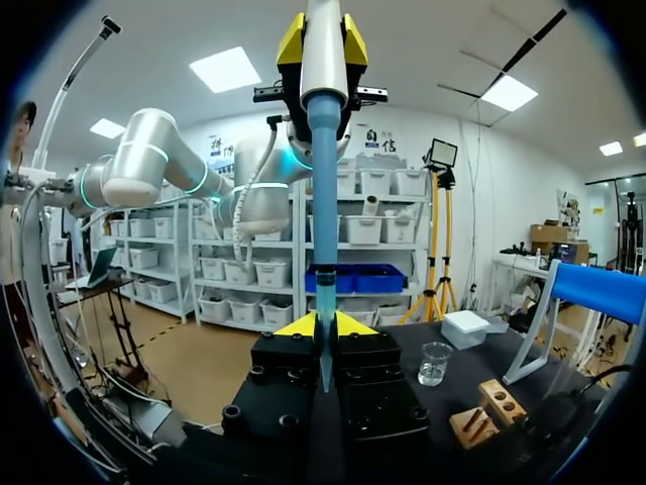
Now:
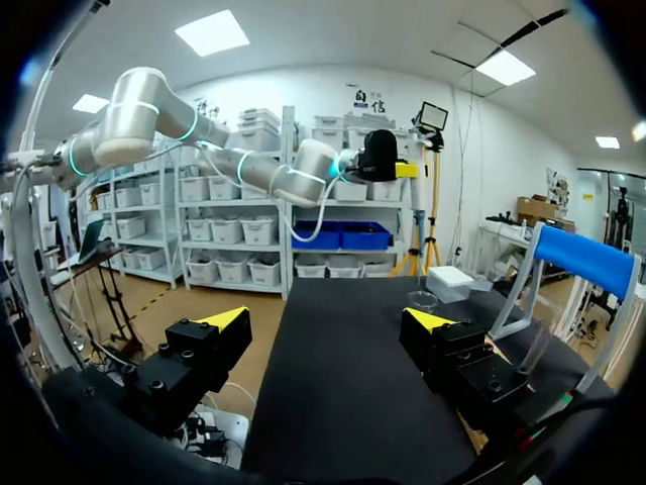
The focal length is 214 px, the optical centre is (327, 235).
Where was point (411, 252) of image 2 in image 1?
[426, 293]
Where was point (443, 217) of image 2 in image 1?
[457, 255]
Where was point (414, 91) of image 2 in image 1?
[423, 128]
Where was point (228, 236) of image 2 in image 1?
[241, 277]
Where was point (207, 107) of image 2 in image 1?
[221, 145]
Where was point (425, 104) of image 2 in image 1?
[435, 141]
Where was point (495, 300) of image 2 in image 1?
[511, 341]
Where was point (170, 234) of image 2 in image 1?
[182, 270]
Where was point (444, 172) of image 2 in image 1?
[456, 209]
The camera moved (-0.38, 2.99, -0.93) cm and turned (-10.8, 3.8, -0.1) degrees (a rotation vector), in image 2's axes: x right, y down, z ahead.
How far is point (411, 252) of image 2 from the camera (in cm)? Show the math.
Match in image 1: (426, 293)
Lens distortion: too large to triangulate
Depth ~ 174.9 cm
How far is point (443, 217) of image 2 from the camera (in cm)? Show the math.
Match in image 1: (457, 255)
Lens distortion: too large to triangulate
Depth ~ 234.7 cm
